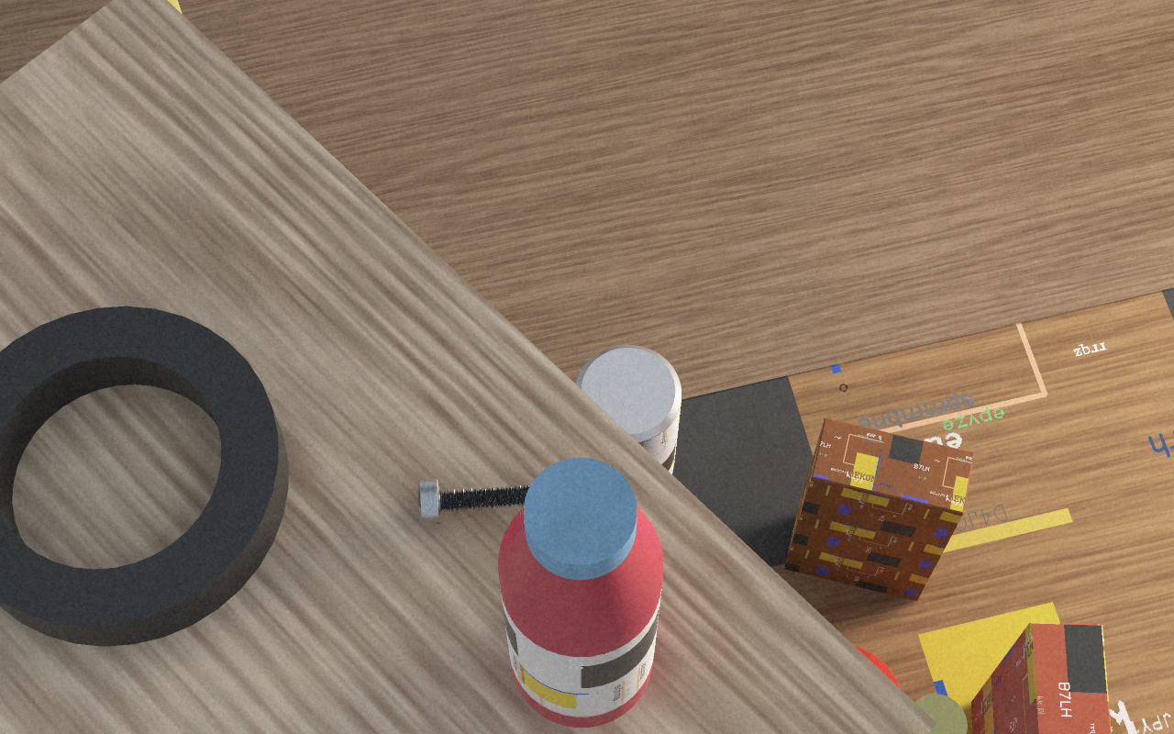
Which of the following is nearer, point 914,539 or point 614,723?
point 614,723

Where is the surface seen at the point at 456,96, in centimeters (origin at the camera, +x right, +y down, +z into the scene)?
(-14.7, -30.3, 215.3)

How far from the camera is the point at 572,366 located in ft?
6.621

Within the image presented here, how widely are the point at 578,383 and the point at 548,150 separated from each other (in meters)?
0.975

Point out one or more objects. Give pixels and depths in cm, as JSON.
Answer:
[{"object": "bottle", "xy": [581, 594], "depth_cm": 52.0}, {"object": "bolt", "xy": [462, 500], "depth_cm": 64.8}]

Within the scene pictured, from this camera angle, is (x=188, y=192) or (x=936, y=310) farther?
(x=936, y=310)

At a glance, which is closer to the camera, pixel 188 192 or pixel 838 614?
pixel 188 192

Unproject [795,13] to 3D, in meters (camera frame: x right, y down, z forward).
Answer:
(0.239, -0.405, 2.199)

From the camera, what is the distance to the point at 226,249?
69.9 cm

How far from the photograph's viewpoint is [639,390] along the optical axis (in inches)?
46.41

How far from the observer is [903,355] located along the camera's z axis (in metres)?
1.322

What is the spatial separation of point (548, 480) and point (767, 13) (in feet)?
5.770

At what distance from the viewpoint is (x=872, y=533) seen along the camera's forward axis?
1.160m

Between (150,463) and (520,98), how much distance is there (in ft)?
5.009

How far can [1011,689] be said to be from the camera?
1104 millimetres

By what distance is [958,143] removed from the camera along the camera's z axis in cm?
212.8

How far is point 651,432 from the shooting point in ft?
3.836

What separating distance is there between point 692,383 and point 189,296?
1344 mm
